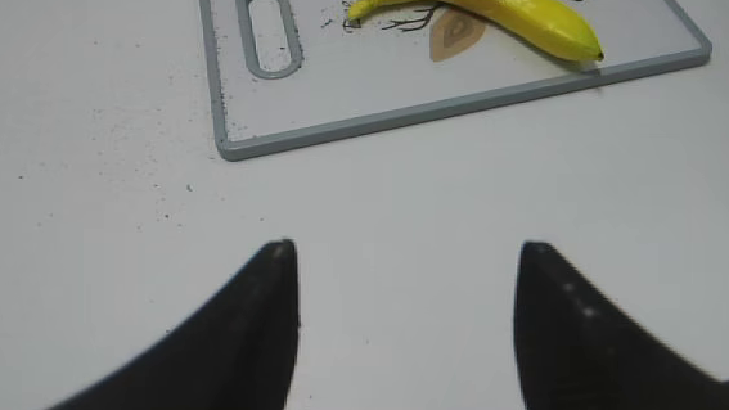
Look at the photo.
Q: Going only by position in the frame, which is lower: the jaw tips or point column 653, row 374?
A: Point column 653, row 374
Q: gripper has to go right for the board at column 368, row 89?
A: No
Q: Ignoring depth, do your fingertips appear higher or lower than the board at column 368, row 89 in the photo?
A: Lower
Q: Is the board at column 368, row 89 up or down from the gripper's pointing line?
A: Down
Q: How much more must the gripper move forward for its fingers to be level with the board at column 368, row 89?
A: 0.325 m
